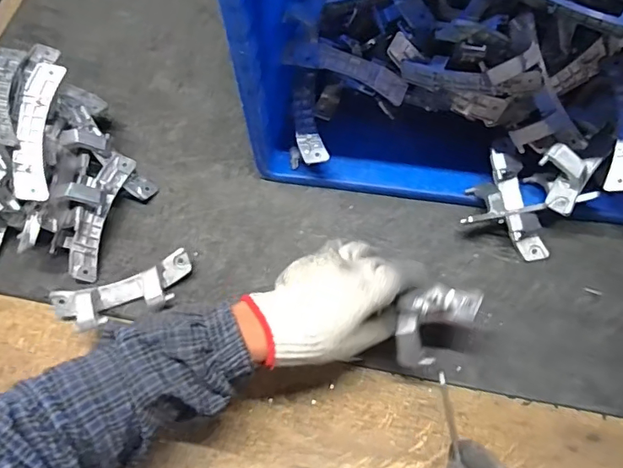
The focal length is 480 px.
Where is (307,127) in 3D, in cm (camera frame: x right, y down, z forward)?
(-0.5, -12.9, 58.3)

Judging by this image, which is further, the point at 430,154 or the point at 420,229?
the point at 430,154

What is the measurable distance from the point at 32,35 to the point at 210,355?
657 millimetres

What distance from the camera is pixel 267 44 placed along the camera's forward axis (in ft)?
1.64

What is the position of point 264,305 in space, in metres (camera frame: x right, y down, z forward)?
(-0.040, 0.061, 0.414)

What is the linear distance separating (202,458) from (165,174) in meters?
0.35

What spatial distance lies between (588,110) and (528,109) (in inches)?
2.52

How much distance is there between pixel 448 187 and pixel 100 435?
0.45 metres

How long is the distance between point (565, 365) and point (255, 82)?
432mm

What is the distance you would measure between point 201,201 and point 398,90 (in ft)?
0.92

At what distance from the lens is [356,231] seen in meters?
0.59

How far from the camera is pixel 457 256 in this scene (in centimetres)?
57.1

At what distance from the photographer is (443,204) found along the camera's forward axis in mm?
597

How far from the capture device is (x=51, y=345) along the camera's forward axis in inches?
21.10

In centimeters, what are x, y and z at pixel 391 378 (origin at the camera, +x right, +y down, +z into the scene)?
(8.4, 15.2, 51.1)

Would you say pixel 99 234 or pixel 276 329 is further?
pixel 99 234

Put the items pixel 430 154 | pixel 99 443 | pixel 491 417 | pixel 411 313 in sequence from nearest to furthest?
pixel 99 443
pixel 411 313
pixel 491 417
pixel 430 154

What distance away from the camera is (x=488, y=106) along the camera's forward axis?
566 millimetres

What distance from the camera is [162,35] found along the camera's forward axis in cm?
74.9

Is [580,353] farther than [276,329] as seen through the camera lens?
Yes

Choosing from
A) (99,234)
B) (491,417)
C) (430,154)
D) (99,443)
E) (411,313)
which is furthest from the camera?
(430,154)

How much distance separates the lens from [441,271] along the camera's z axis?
0.56m

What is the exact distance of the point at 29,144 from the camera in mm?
513
